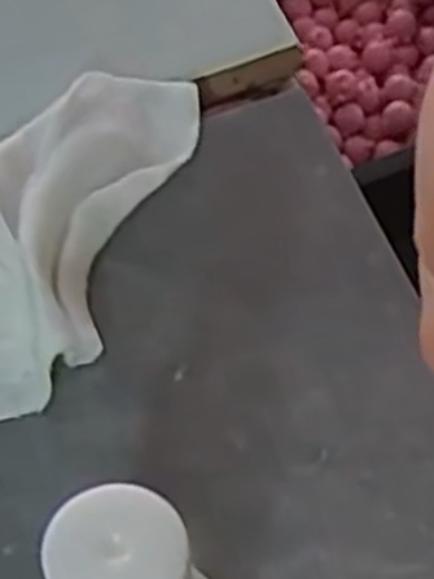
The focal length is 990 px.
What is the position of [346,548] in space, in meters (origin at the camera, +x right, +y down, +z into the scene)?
(0.020, 0.041, 0.152)

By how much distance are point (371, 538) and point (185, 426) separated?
0.118 feet

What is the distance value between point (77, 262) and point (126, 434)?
0.03m

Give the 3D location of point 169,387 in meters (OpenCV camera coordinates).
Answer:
(-0.008, 0.017, 0.168)

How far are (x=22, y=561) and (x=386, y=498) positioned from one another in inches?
2.33

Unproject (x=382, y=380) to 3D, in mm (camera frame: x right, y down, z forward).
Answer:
(28, 15, 167)

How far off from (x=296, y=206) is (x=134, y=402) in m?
0.05

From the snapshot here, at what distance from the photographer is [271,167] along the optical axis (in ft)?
0.63

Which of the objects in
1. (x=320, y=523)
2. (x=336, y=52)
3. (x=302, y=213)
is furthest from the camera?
(x=336, y=52)

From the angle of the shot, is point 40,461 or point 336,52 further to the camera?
point 336,52

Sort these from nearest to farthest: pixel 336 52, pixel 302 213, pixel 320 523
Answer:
pixel 320 523
pixel 302 213
pixel 336 52

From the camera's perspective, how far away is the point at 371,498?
0.16 meters

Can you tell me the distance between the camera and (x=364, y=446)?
6.33 inches

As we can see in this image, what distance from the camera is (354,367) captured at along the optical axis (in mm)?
169

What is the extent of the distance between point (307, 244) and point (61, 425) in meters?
0.06

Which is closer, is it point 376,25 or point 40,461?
point 40,461

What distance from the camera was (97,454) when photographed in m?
0.16

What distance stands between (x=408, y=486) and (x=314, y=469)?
0.01m

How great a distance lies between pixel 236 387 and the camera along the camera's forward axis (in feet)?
0.55

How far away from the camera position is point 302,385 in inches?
6.62

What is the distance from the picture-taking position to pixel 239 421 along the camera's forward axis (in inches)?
6.49

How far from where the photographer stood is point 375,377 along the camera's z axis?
168 mm

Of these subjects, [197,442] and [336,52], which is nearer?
[197,442]
